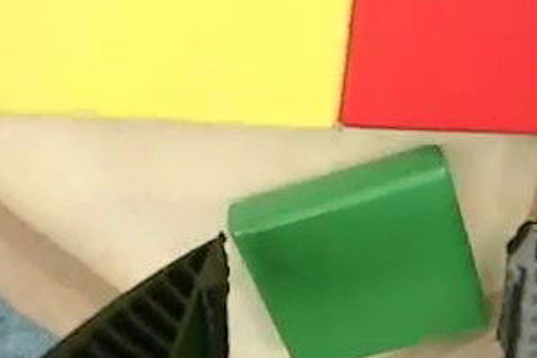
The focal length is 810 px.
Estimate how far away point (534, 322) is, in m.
0.10
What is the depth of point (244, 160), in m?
0.13
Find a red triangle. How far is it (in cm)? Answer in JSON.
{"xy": [532, 0], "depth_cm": 10.8}
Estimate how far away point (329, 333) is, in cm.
13.7
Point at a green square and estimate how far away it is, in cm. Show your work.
Position in the image: (358, 257)
Opposite edges: (261, 290), (465, 234)
Size in pixels = sqrt((465 - 261)**2 + (290 - 234)**2) = 212 px
True size ~ 3.3 cm
Distance = focal length * true size / size in pixels = 810 * 3.3 / 212 = 12.6 cm
